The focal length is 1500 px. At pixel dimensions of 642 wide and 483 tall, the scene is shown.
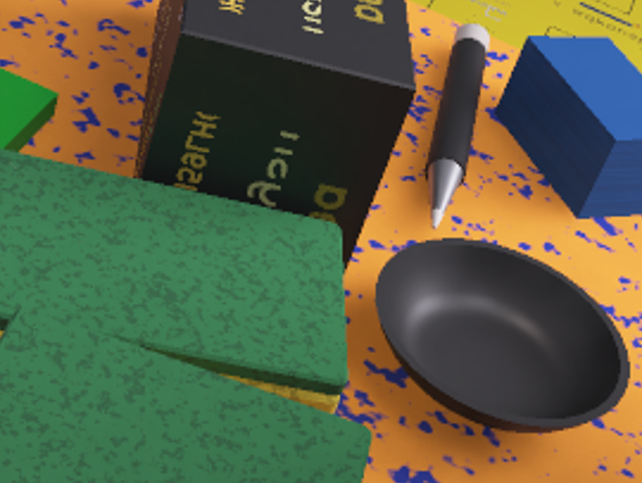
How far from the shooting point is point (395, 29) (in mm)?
440

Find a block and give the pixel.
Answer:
(595,127)

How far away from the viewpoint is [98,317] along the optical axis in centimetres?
38.1

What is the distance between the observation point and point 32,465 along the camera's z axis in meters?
0.326

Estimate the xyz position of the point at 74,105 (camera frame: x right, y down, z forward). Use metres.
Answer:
(-0.081, -0.044, 0.492)

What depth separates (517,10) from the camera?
255.0cm

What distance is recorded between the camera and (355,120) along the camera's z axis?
16.68 inches

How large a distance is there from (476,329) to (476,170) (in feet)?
0.306

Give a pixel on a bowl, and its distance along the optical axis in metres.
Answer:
(500,336), 0.456 metres

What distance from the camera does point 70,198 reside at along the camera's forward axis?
414mm

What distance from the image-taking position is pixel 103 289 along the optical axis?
390 mm

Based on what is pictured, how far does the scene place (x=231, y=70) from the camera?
0.413 meters

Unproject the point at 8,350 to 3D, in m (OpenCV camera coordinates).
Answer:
(-0.073, 0.025, 0.350)
